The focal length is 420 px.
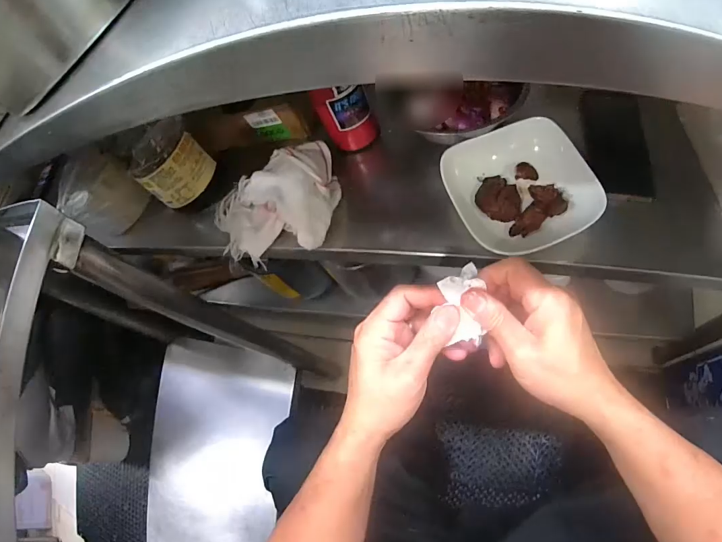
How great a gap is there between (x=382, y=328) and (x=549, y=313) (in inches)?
4.86

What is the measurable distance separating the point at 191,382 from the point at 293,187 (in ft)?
2.06

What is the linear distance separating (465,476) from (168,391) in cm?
68.8

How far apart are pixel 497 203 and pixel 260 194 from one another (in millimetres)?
281

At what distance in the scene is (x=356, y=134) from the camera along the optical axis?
501 millimetres

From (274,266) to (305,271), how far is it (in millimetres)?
57

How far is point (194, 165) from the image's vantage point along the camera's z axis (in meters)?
0.51

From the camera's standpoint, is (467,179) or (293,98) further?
(293,98)

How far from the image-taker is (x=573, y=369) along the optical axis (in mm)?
256

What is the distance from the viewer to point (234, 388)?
2.896 ft

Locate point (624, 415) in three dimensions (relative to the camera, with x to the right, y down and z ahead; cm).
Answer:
(18.7, 10.3, 24.1)

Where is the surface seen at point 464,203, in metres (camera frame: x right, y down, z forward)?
(0.109, -0.074, 0.432)

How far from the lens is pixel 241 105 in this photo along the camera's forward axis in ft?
1.70

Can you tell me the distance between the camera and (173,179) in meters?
0.50

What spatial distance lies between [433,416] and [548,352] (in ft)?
2.06

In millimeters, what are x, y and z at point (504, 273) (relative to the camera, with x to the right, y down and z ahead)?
(105, 1, 293)

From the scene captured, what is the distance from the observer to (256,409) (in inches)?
33.43

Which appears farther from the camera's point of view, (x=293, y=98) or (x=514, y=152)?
(x=293, y=98)

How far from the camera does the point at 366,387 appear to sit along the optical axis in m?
0.30

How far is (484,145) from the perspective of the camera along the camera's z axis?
428mm
